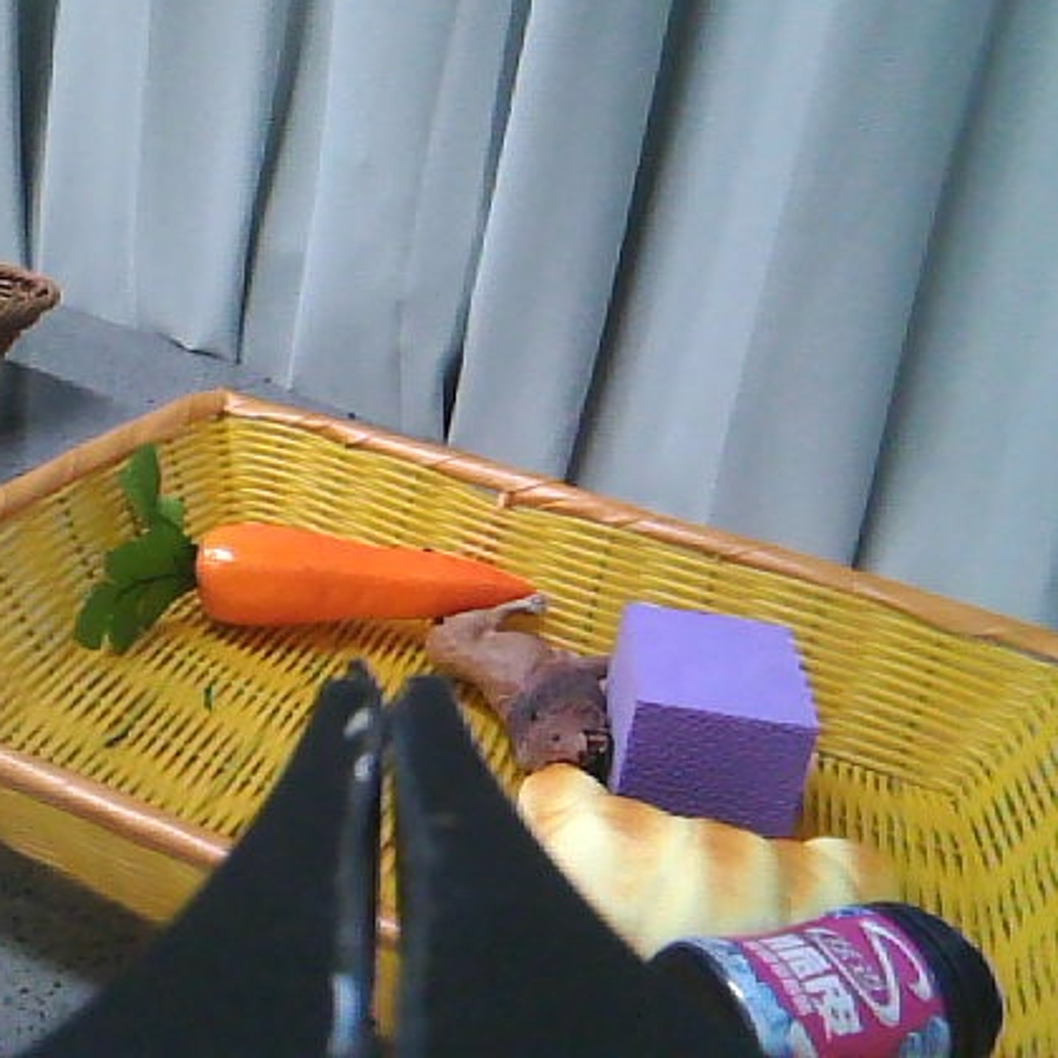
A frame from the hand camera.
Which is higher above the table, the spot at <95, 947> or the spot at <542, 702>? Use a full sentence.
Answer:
The one that's higher is the spot at <542, 702>.
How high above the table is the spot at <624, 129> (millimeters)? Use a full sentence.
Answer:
Measured up from the table, the spot at <624, 129> is at 204 millimeters.
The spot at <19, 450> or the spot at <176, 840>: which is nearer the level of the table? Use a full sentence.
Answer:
The one that's lower is the spot at <19, 450>.
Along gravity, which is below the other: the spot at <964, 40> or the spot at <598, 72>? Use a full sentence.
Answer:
The one that's lower is the spot at <598, 72>.
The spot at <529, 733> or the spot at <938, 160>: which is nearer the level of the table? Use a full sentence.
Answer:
The one that's lower is the spot at <529, 733>.
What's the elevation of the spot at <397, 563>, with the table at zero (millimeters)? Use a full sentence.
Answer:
Relative to the table, the height of the spot at <397, 563> is 43 millimeters.
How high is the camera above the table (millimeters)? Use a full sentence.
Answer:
The lens's height over the table is 272 millimeters.
